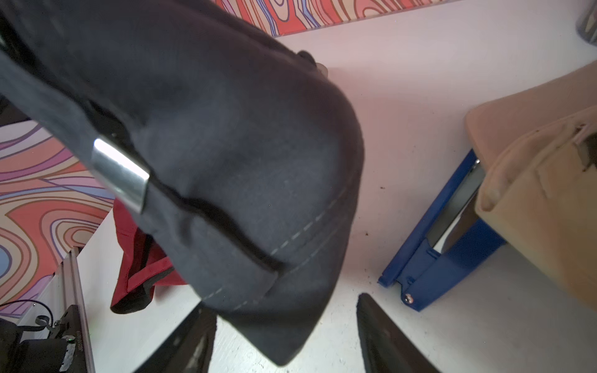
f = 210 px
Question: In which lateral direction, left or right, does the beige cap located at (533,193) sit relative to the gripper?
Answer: right

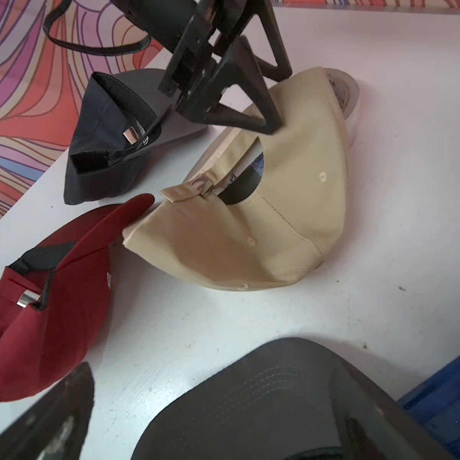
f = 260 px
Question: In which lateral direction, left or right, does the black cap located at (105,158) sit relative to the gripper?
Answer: left

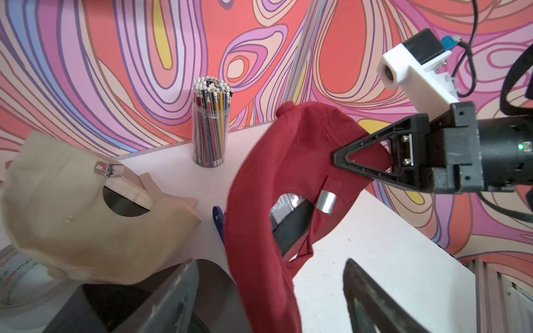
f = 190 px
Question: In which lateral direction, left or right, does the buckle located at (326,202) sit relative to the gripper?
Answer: right

